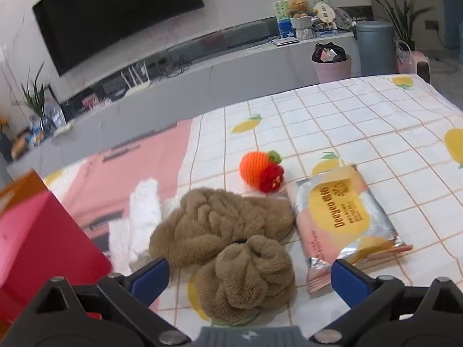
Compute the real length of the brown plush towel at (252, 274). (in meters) My estimate is 0.070 m.
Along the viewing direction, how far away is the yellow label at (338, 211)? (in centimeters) Close to 22.0 cm.
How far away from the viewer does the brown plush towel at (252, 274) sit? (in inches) 6.6 in.
